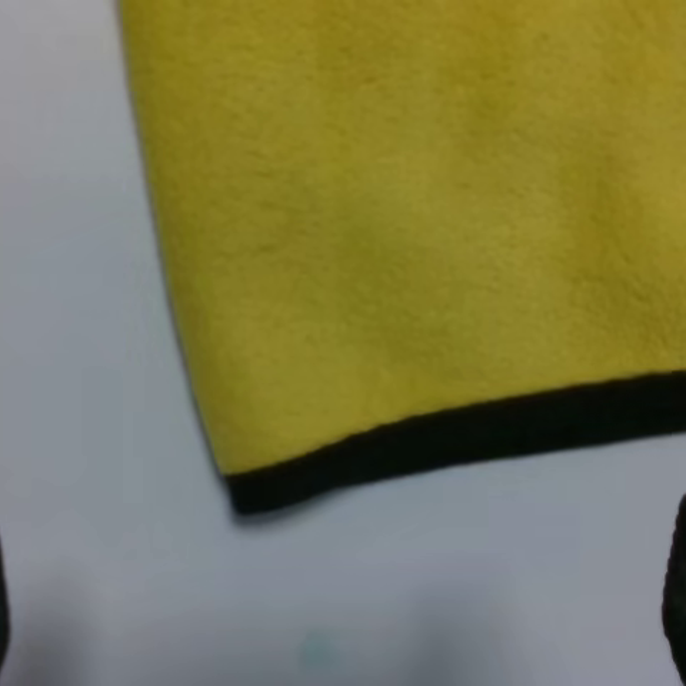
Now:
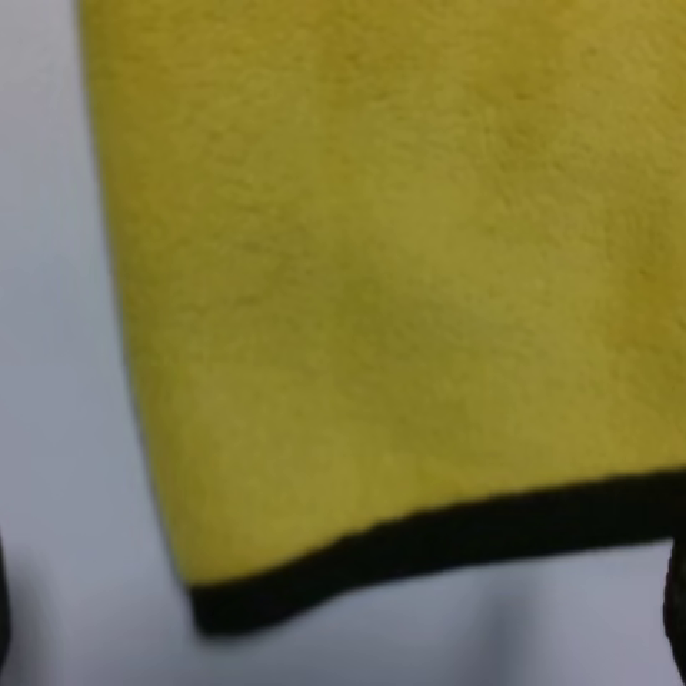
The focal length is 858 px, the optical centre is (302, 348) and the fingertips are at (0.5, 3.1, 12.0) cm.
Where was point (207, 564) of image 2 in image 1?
[240, 457]
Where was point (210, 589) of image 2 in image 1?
[244, 475]
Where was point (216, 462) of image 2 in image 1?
[245, 377]
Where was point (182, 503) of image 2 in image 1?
[218, 411]
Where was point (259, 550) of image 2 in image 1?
[282, 446]
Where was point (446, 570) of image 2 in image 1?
[438, 468]
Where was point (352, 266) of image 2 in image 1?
[350, 219]
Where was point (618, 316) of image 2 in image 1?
[572, 254]
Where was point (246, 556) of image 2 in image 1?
[271, 450]
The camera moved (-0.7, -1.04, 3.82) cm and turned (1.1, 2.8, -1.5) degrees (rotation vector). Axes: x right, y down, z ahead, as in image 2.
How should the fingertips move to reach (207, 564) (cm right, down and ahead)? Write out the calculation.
Match in image 1: (240, 457)
Lens distortion: small
With the camera's turn undone = (240, 457) rotated by (-1.1, -2.8, 1.5) degrees = (194, 472)
Parallax in y = 472 - 564 = -92 px
Pixels from centre = 472 - 348 = 124 px
Depth = (focal length × move down - pixels from centre × move ahead) / parallax = (858 × (-1.04) - 124 × 3.82) / (-92) = (-892.32 - 473.68) / (-92) = -1366 / (-92) = 14.8 cm
Right of the camera = (x - centre x) × depth / focal length = (207 - 302) × 14.8 / 858 = -1.6 cm
Down from the camera = (y - centre y) × depth / focal length = (564 - 348) × 14.8 / 858 = 3.7 cm
Offset = (right, down, depth) - fingertips = (-1.6, 3.7, 14.8) - (0.5, 3.1, 12.0) = (-2.1, 0.6, 2.8) cm
Between the fingers? no
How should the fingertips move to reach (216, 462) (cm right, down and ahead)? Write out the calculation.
Match in image 1: (245, 377)
Lens distortion: small
With the camera's turn undone = (245, 377) rotated by (-1.1, -2.8, 1.5) degrees = (202, 392)
Parallax in y = 392 - 462 = -70 px
Pixels from centre = 392 - 348 = 44 px
Depth = (focal length × move down - pixels from centre × move ahead) / parallax = (858 × (-1.04) - 44 × 3.82) / (-70) = (-892.32 - 168.08) / (-70) = -1060.4 / (-70) = 15.1 cm
Right of the camera = (x - centre x) × depth / focal length = (216 - 302) × 15.1 / 858 = -1.5 cm
Down from the camera = (y - centre y) × depth / focal length = (462 - 348) × 15.1 / 858 = 2.0 cm
Offset = (right, down, depth) - fingertips = (-1.5, 2.0, 15.1) - (0.5, 3.1, 12.0) = (-2.0, -1.1, 3.1) cm
Between the fingers? no
